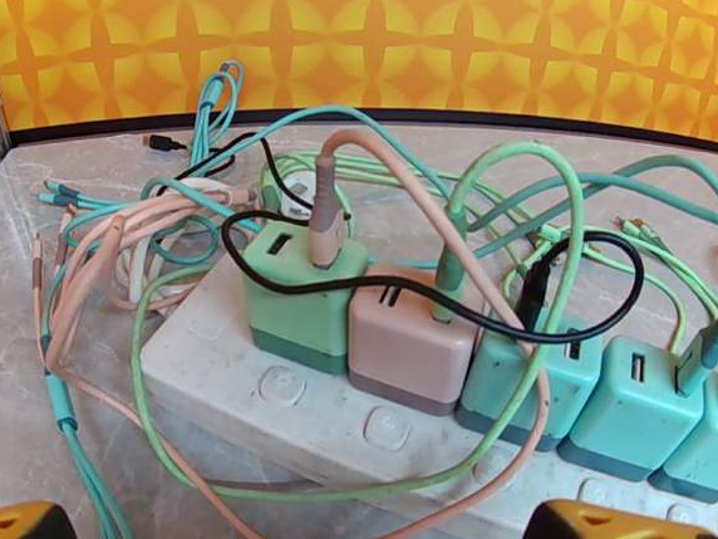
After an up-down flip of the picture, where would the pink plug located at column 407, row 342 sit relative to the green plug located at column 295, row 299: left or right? right
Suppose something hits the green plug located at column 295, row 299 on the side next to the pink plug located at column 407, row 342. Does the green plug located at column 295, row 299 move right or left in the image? left
